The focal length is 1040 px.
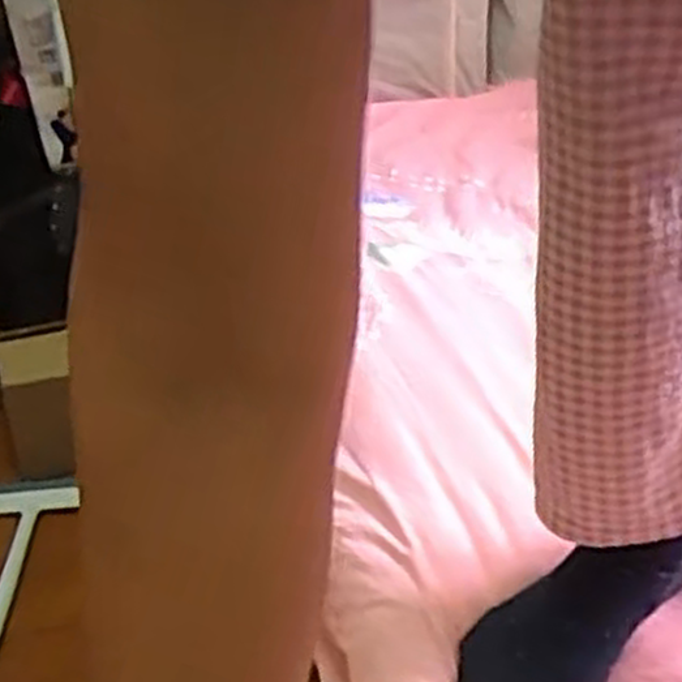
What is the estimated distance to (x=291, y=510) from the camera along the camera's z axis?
317 millimetres

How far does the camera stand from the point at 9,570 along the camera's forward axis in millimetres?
1400

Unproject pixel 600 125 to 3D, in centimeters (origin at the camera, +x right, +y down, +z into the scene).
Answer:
(11.5, -9.7, 47.7)

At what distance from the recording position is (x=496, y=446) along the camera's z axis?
0.807m

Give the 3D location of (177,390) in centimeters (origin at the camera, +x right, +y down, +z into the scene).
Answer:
(-4.6, 1.4, 29.2)

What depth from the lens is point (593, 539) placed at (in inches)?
25.49

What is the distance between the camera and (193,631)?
0.303m

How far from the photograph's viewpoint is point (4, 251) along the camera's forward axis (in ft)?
5.570

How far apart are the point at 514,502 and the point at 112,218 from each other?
1.825ft

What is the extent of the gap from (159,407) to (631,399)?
35.2 cm

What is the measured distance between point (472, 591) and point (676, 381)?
0.222 m

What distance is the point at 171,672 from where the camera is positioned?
30.3 cm

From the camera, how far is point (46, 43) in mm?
1467

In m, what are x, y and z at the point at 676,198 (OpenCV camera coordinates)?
(0.156, -0.067, 0.505)

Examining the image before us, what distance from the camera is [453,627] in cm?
69.5
